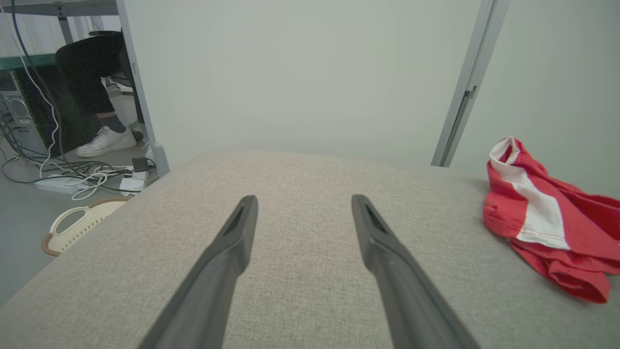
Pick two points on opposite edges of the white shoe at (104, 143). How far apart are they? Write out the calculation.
Physical size ≈ 13.9 cm
Opposite edges: (101, 128), (107, 152)
Size in the image = √((107 − 101)² + (152 − 128)²) = 25 px
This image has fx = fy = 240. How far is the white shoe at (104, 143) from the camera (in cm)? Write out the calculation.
Distance from the camera = focal length × physical size ÷ size in the image = 240 × 13.9 ÷ 25 = 133.4 cm
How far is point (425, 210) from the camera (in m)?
0.334
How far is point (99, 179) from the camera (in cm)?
110.9
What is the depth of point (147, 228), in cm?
29.6
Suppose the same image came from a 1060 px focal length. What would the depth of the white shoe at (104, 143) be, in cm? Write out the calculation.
Distance from the camera = focal length × physical size ÷ size in the image = 1060 × 13.9 ÷ 25 = 589.4 cm
